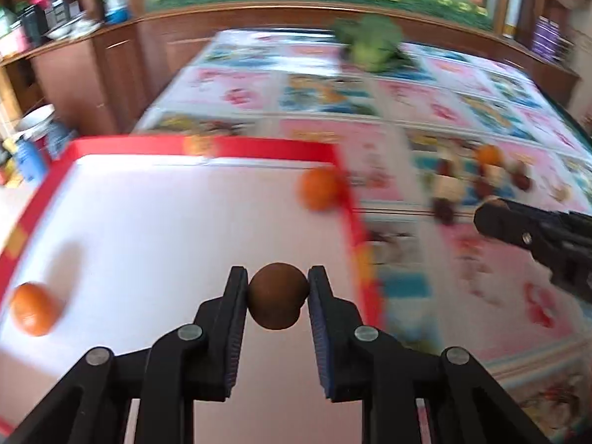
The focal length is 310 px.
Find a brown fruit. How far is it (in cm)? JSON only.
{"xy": [279, 285], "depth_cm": 10.8}
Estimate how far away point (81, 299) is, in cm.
17.2
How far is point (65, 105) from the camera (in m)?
1.295
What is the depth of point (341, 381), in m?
0.063
